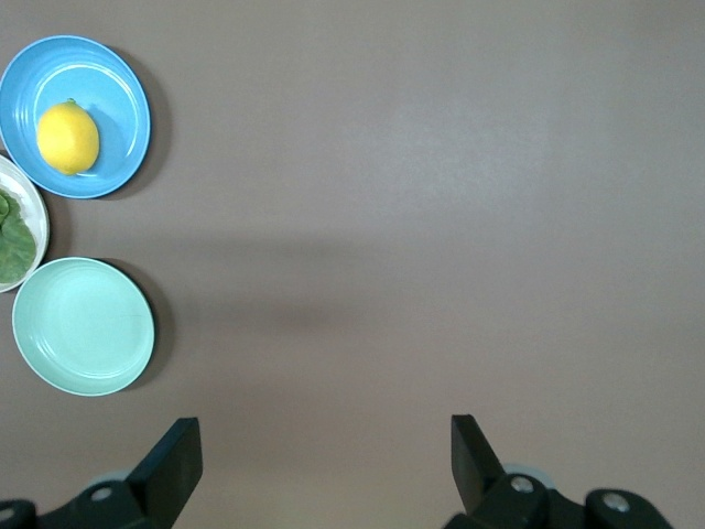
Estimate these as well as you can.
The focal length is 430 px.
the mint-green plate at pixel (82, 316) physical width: 0.20 metres
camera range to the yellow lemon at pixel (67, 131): 0.51 metres
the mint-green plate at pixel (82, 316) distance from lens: 0.60 metres
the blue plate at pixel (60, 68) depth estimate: 0.54 metres
